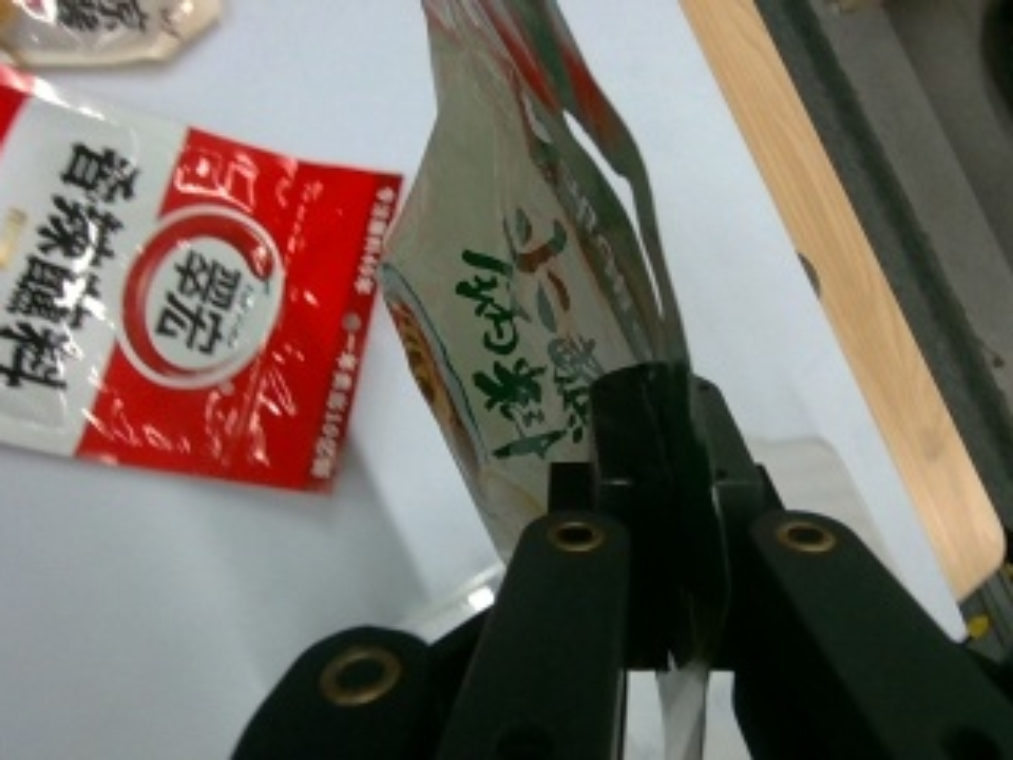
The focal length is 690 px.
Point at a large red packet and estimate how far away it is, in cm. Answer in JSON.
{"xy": [147, 258], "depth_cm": 29.9}
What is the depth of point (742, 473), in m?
0.081
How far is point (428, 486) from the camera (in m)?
0.330
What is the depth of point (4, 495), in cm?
26.5
